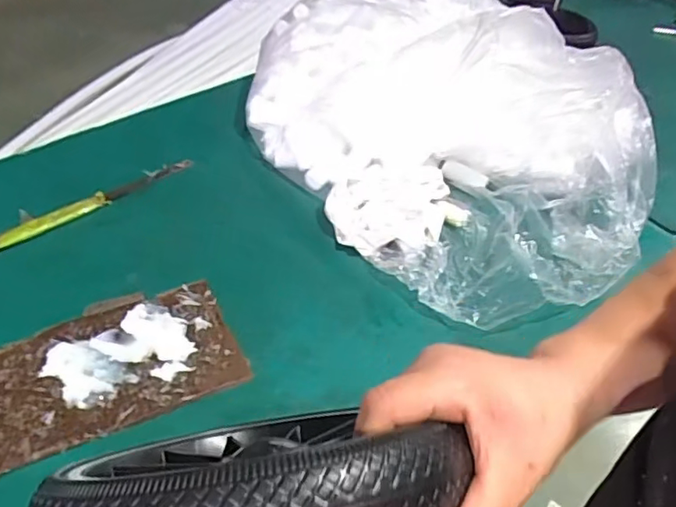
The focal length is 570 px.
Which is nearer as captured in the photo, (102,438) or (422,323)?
(102,438)

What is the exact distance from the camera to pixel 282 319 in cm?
67.4

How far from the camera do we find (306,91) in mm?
847

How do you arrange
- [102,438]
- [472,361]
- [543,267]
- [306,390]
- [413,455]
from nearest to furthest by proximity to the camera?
[413,455] < [472,361] < [102,438] < [306,390] < [543,267]

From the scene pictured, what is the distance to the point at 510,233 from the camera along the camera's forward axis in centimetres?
74.6

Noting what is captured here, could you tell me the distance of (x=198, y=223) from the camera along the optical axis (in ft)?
2.58

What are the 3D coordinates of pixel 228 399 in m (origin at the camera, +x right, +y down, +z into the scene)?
(-0.107, 0.145, 0.570)

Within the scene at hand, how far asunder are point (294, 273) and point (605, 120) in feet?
1.52

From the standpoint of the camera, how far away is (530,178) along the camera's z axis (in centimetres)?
81.3

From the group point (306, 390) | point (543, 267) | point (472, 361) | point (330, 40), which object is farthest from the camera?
point (330, 40)

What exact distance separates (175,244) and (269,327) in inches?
7.70

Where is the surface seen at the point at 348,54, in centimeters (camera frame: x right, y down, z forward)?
(1.8, -32.7, 92.3)

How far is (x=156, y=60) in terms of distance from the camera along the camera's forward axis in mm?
1643

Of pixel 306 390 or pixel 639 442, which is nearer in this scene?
pixel 639 442

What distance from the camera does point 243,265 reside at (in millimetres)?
747

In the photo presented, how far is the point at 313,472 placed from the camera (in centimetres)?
22.9

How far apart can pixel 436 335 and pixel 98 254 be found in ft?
1.39

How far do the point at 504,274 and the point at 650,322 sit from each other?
0.35 metres

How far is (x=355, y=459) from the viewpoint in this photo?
0.23m

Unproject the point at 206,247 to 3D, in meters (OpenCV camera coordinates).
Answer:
(-0.177, -0.009, 0.770)

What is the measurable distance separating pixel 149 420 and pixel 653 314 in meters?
0.44

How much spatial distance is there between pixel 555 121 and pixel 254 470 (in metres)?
0.75
